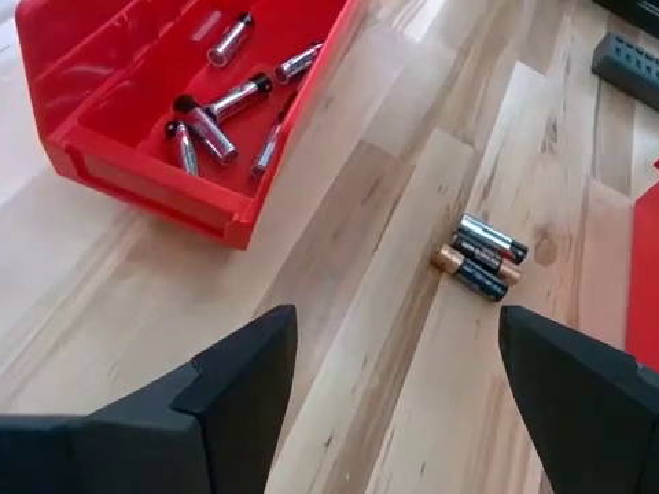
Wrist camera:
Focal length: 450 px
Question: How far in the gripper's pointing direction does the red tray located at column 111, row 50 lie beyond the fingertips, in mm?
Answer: 126 mm

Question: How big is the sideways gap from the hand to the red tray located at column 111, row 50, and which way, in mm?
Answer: 127 mm to the left

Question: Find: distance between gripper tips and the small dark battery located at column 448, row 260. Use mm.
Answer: 171 mm

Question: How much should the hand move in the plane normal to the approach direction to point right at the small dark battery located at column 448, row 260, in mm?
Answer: 41 mm to the right, then 44 mm down

